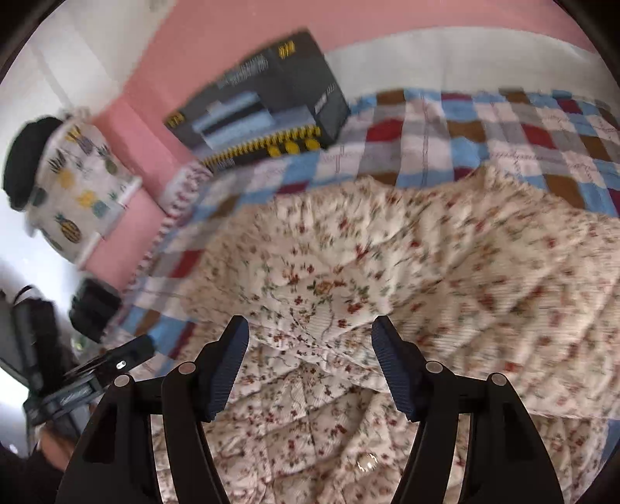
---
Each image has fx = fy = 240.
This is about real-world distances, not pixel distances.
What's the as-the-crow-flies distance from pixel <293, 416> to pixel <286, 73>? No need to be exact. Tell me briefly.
It's about 47 cm.
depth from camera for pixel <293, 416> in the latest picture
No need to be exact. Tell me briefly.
17 cm from the camera.
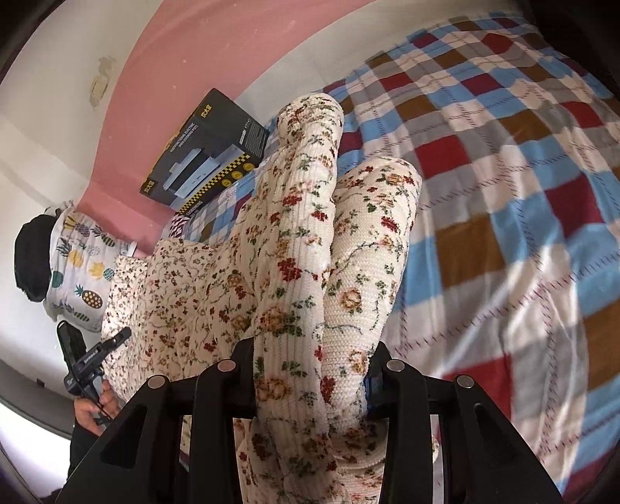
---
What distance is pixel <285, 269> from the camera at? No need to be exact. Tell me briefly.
Somewhere near 8 cm.
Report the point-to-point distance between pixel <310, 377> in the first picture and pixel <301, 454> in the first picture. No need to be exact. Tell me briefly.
Looks like 7 cm.
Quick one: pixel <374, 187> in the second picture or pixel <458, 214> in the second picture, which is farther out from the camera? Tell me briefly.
pixel <458, 214> in the second picture
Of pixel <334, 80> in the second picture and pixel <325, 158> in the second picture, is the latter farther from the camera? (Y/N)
N.
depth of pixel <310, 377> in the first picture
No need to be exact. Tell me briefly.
It's 18 cm away.
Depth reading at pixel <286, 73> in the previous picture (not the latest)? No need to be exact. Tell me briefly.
Approximately 31 cm.
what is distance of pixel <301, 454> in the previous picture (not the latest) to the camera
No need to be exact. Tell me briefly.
Somewhere near 14 cm.
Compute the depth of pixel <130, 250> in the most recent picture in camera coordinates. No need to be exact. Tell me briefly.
Maybe 80 cm.
